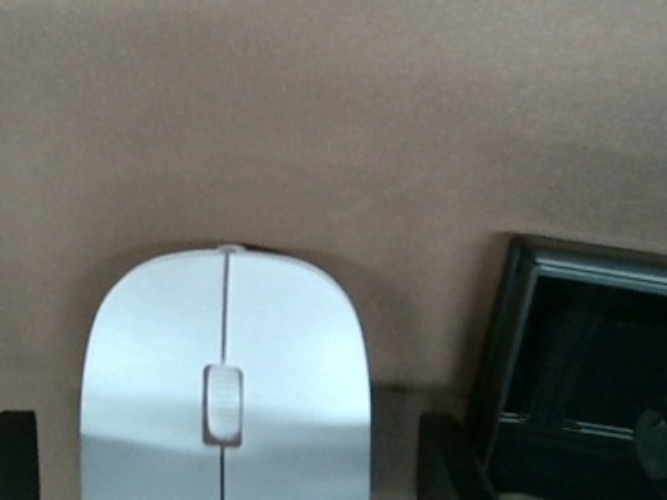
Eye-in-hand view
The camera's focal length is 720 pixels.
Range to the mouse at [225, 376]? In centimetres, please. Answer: 13 cm
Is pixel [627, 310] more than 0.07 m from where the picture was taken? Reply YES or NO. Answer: YES
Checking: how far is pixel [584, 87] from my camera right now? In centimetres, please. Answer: 14 cm
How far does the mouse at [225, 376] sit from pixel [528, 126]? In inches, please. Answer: 3 in
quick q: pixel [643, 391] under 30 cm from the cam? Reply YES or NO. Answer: YES
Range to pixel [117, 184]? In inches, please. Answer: 6 in
